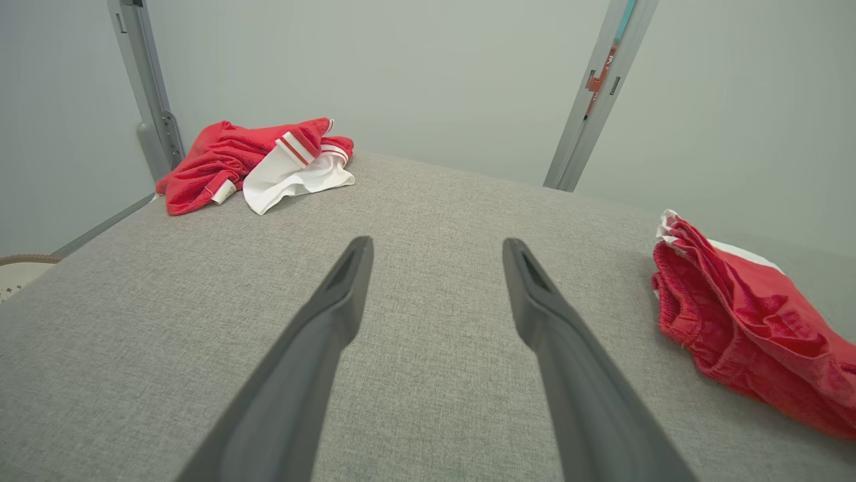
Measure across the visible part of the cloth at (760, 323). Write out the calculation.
Actual span ≈ 8.5 cm
Edge pixels: (728, 386), (785, 276)
Apparent span = sqrt((785 - 728)^2 + (386 - 276)^2) = 124 px
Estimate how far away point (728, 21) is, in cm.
55.2
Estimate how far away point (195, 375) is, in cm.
18.8
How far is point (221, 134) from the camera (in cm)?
37.8
